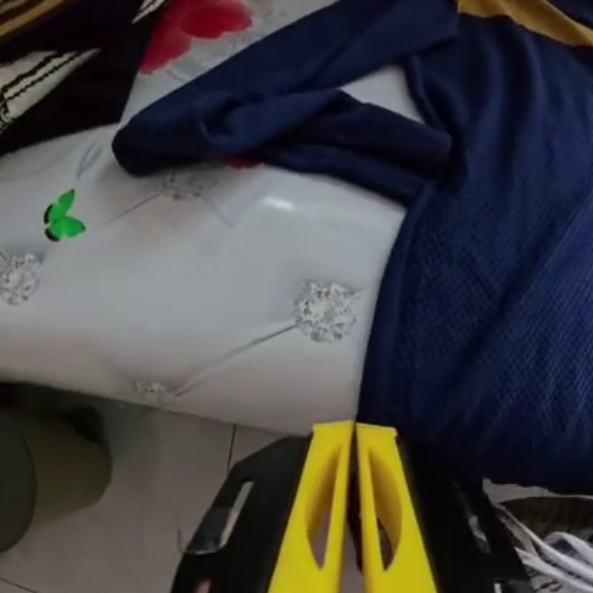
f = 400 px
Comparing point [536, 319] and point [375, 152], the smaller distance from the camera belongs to point [536, 319].
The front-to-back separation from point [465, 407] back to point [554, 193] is 49 millimetres.
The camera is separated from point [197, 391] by 227 millimetres.
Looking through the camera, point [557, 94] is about 293 millimetres away.
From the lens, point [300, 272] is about 228 millimetres away.
